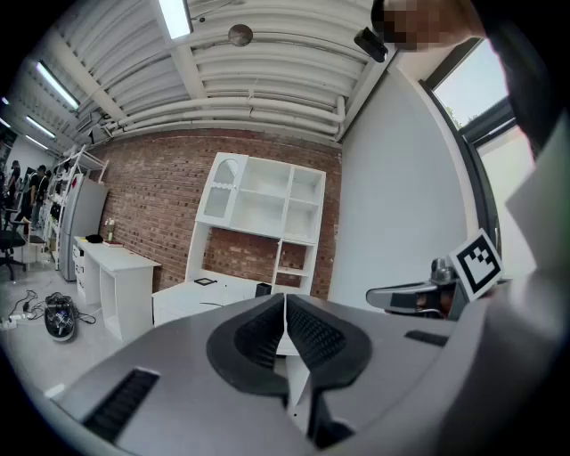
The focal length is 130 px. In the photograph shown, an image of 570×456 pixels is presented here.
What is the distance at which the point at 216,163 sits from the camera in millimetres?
1061

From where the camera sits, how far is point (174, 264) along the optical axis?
1.21 metres

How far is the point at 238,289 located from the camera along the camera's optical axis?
3.545 feet

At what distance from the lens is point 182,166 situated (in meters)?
1.36

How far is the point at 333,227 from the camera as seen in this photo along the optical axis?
55.97 inches

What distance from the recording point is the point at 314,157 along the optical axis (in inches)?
60.29

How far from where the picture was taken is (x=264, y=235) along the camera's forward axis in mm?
1124

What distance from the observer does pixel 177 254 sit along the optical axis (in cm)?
123.3

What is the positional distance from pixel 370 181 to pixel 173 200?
2.06 meters

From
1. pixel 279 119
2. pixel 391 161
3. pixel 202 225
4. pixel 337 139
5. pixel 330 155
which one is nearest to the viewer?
pixel 391 161

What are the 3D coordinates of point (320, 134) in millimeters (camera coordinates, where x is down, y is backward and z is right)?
(-1124, -1406, 425)

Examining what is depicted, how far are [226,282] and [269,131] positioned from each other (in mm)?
1827

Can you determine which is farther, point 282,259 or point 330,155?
point 330,155

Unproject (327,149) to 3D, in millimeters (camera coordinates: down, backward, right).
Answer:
(-1036, -1574, 556)

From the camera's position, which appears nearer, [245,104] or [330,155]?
[245,104]

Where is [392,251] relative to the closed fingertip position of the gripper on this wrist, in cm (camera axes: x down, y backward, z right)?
(9.1, -58.3, 65.1)

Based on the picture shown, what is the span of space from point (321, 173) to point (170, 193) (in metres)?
1.72

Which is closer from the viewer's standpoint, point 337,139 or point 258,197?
point 258,197

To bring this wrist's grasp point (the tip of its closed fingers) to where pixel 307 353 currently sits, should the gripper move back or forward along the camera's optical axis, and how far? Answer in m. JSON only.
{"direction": "back", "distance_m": 0.038}

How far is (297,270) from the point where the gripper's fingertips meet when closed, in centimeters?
110.4

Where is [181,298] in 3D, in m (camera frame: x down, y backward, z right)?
(0.436, -0.654, -0.638)

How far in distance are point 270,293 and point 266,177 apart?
1101 millimetres

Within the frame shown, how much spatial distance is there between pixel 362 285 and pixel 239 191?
1.22 metres

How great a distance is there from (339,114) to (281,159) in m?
0.82

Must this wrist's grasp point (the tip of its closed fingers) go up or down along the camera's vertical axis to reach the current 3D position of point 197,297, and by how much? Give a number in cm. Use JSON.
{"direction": "down", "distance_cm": 40.6}

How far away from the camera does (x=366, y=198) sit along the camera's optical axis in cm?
103.1

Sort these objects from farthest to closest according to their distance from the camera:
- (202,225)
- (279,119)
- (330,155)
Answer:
(330,155), (279,119), (202,225)
